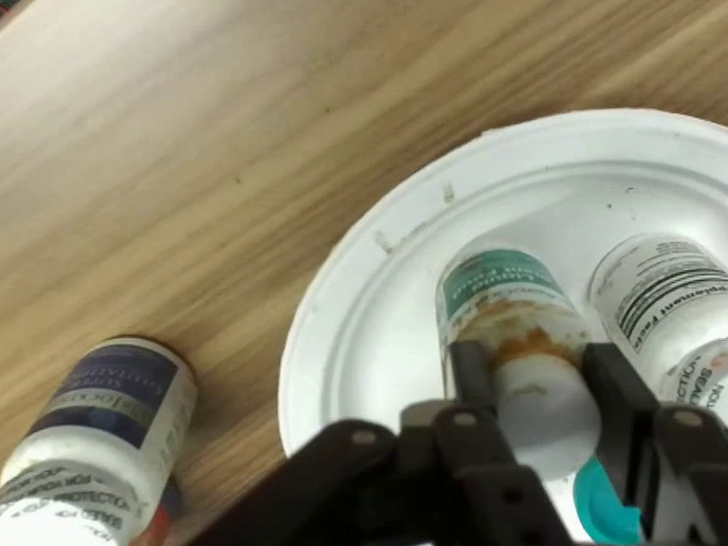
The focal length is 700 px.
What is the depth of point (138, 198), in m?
0.237
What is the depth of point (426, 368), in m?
0.266
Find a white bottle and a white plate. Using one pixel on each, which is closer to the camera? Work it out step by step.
White bottle: at (92, 459), depth ≈ 20.3 cm
White plate: at (620, 174), depth ≈ 23.0 cm
Comparison: 20.3 < 23.0
Closer: white bottle
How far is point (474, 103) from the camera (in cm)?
22.7
